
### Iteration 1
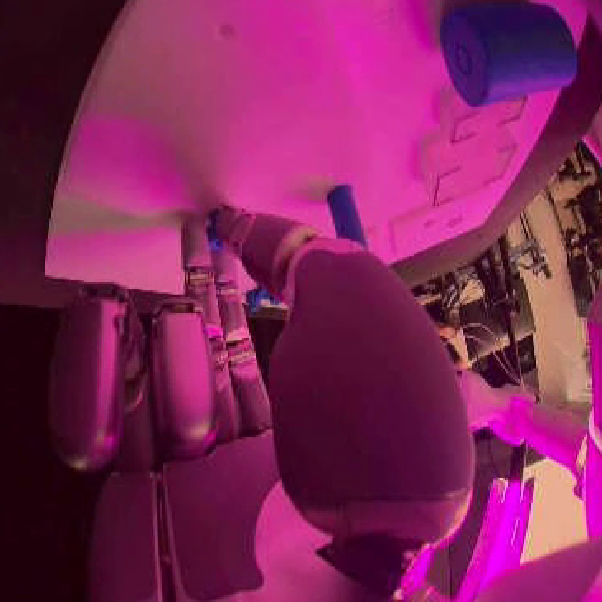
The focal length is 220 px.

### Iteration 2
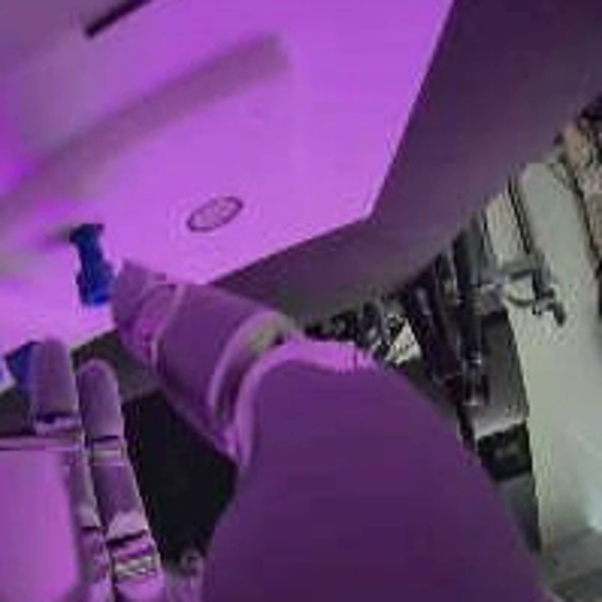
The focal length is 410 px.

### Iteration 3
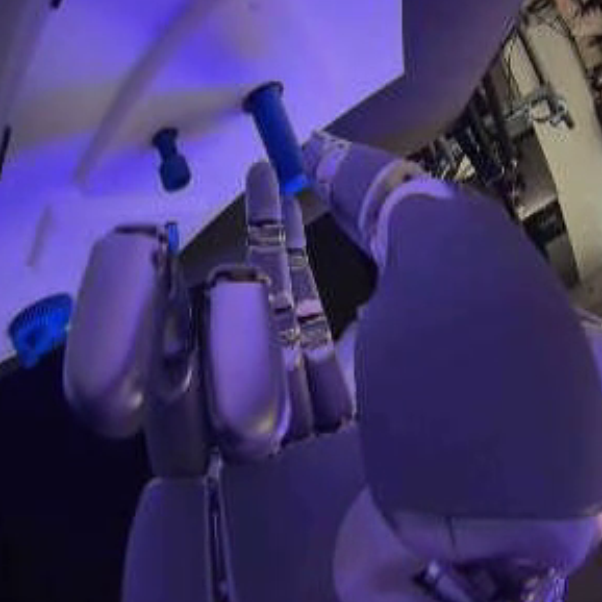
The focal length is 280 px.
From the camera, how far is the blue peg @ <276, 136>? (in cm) The blue peg @ <276, 136> is at a depth of 12.4 centimeters.
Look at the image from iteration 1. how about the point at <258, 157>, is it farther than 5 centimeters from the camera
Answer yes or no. Yes.
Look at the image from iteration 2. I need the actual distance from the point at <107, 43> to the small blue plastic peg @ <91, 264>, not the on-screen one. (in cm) Measured point to point, the point at <107, 43> and the small blue plastic peg @ <91, 264> are 6.4 centimeters apart.
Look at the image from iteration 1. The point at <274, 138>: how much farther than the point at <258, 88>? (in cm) From the camera, the point at <274, 138> is more distant than the point at <258, 88> by 2.5 centimeters.
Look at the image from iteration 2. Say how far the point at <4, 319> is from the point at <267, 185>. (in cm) Measured in 3D, the distance from the point at <4, 319> to the point at <267, 185> is 12.1 centimeters.
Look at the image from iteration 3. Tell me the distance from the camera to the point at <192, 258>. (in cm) The image puts the point at <192, 258> at a depth of 36.5 centimeters.
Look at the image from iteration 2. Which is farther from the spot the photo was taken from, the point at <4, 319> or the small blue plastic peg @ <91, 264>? Checking the point at <4, 319> against the small blue plastic peg @ <91, 264>, the farther from the camera turns out to be the point at <4, 319>.
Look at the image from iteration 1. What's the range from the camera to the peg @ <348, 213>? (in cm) From where the picture was taken, the peg @ <348, 213> is about 12.7 centimeters away.
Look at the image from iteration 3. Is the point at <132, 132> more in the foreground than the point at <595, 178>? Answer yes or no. Yes.
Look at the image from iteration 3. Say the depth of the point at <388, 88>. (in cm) Along the camera's viewing axis, the point at <388, 88> is 20.9 centimeters out.
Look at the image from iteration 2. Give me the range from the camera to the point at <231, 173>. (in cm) The estimated depth of the point at <231, 173> from the camera is 14.9 centimeters.
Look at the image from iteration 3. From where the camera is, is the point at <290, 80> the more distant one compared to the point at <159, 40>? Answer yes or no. Yes.
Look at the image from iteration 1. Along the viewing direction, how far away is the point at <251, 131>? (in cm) The distance from the camera to the point at <251, 131> is 9.1 centimeters.
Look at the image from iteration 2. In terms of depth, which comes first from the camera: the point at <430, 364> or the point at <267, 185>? Between the point at <267, 185> and the point at <430, 364>, the nearer to the camera turns out to be the point at <267, 185>.
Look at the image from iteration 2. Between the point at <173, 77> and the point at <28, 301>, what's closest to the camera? For the point at <173, 77> versus the point at <28, 301>, closer to the camera is the point at <173, 77>.
